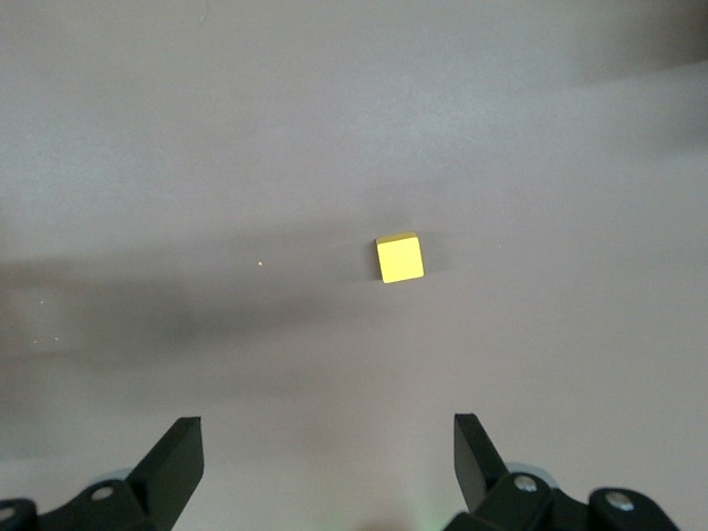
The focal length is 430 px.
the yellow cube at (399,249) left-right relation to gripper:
Right.
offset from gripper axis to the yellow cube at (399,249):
6.7 cm right, 3.9 cm up.
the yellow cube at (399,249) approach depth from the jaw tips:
37.2 cm.
